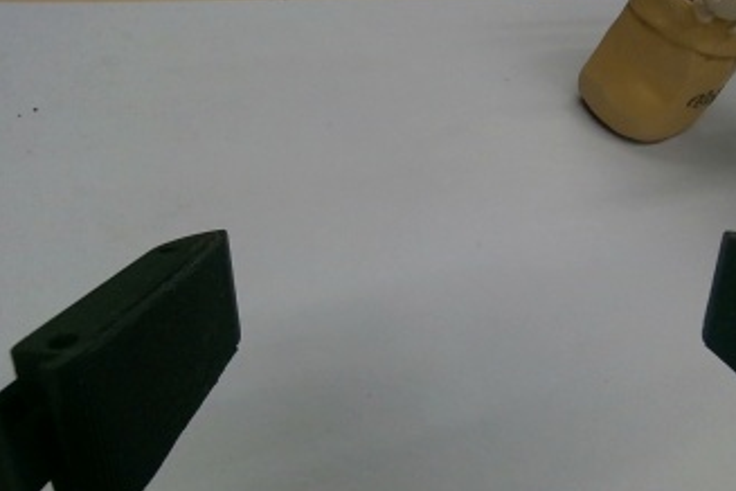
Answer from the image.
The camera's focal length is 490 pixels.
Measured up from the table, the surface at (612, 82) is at 0.025 m.
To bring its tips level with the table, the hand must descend 0.080 m.
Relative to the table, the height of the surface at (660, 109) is 0.022 m.
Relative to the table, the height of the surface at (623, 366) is 0.000 m.
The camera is 0.169 m above the table.
